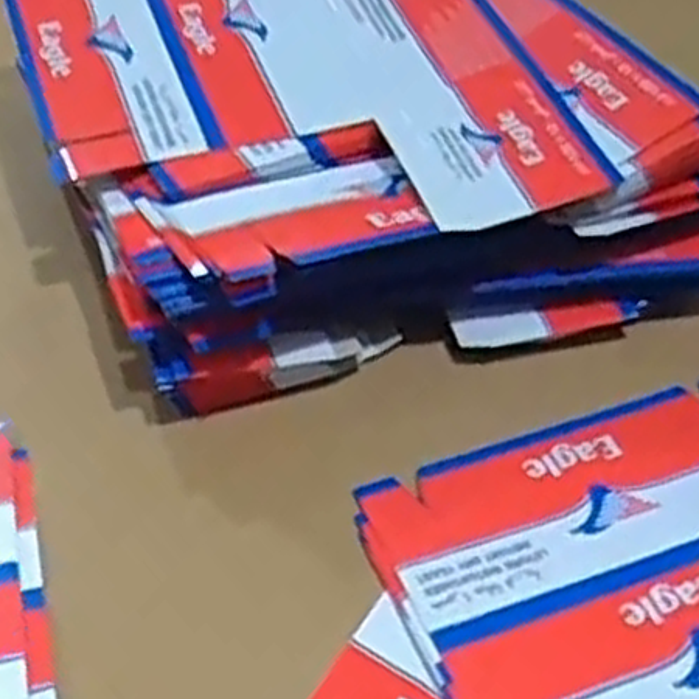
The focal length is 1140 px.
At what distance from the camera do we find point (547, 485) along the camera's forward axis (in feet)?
1.98

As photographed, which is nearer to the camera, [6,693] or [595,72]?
[6,693]

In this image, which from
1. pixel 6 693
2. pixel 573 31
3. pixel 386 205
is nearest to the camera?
pixel 6 693

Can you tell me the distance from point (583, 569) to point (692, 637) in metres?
0.06

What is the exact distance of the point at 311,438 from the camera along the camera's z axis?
0.61 m

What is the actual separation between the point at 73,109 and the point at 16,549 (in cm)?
26.7

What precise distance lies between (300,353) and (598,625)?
20.5 cm

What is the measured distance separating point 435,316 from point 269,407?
0.372 feet

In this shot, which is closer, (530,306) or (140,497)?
(140,497)

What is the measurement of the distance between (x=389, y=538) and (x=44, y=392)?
0.22 m

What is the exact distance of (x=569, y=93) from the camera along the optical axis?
67.0cm

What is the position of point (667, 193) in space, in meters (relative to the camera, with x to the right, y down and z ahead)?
(0.180, -0.089, 0.646)

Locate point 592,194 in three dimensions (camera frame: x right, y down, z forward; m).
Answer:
(0.128, -0.082, 0.600)

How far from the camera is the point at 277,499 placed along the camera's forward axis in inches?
22.91

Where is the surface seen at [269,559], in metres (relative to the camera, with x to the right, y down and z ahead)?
(-0.040, 0.104, 0.569)

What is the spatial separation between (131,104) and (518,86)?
9.14 inches

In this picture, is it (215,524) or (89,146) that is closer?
(215,524)

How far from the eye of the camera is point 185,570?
569mm

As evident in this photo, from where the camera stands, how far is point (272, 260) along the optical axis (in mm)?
565

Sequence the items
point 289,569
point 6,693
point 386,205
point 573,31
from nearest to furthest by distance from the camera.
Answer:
point 6,693
point 289,569
point 386,205
point 573,31

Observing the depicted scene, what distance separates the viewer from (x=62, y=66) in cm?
69.1

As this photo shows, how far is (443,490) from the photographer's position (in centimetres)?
58.9

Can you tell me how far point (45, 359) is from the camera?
2.178ft
